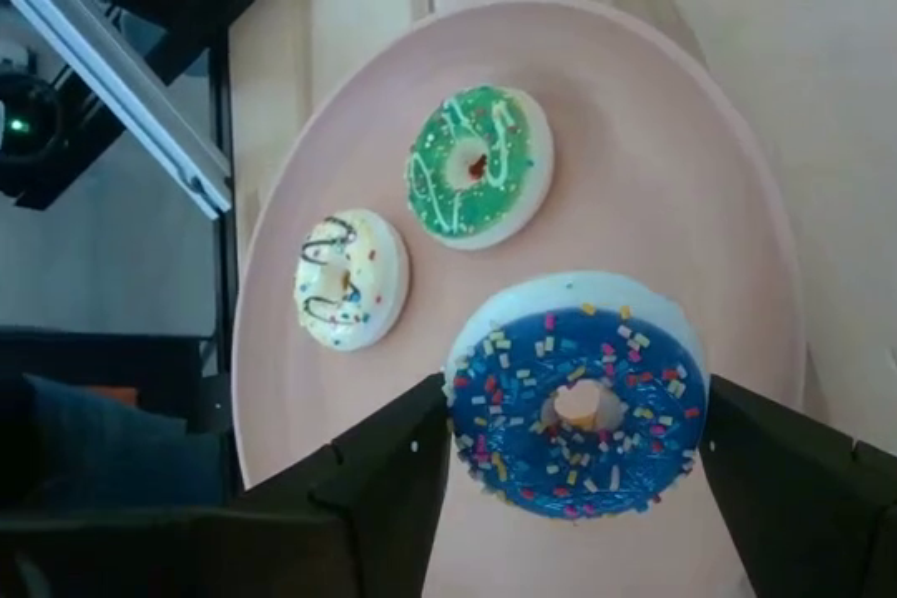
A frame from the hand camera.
Taking x as the pixel column, increasing rightward, which object would argmin over x return: the blue sprinkled donut seen at (570,472) or the cream donut seen at (351,273)?
Answer:
the cream donut
For an arm entering from the right edge of the camera's view, which of the cream donut seen at (351,273) or the blue sprinkled donut seen at (570,472) is first in line?
Answer:
the blue sprinkled donut
